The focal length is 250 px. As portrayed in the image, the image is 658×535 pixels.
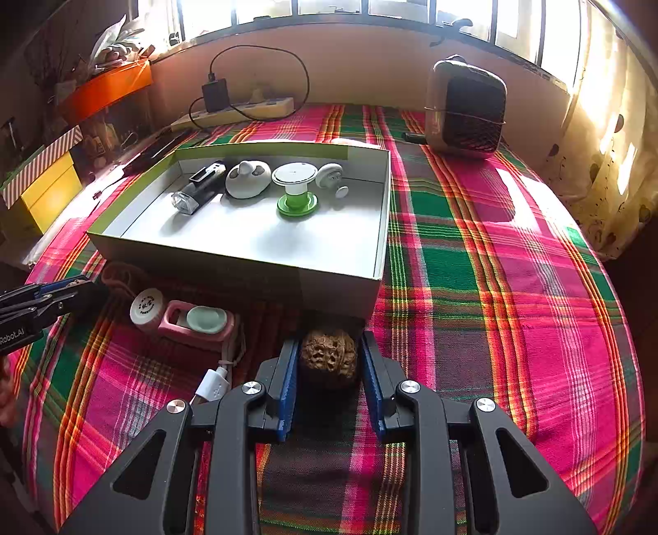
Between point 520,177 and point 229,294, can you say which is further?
point 520,177

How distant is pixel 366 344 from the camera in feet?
0.35

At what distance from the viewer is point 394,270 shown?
0.524 ft

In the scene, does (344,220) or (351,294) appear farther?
(344,220)

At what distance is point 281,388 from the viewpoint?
0.08 metres

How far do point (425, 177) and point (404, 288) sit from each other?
0.15 meters

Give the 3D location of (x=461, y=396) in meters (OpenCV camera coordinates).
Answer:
(0.070, 0.062, 0.107)

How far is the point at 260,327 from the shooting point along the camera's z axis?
136mm

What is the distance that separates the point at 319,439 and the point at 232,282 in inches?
3.72

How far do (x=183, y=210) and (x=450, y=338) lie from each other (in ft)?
0.77

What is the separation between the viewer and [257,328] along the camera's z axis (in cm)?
13.5

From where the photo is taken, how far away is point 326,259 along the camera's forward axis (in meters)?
0.17

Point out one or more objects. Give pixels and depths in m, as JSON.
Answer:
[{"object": "walnut", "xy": [327, 357], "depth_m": 0.102}, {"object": "box", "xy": [341, 283], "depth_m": 0.116}]

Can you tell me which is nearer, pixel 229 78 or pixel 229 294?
pixel 229 294

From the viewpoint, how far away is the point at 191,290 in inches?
5.92

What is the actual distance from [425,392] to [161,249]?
6.05 inches

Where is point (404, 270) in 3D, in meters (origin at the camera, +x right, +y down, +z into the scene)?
(0.051, -0.004, 0.160)

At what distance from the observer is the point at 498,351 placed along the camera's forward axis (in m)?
0.12
